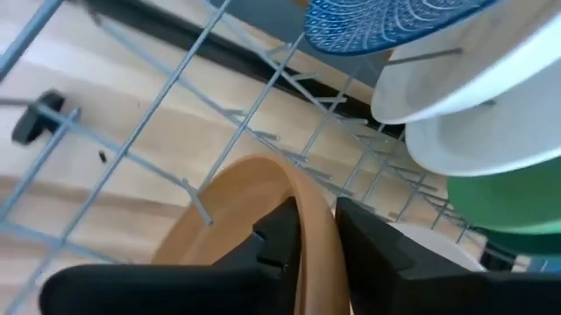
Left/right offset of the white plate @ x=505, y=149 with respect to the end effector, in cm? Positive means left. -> -13.0
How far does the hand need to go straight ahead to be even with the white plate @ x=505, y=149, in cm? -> 7.3
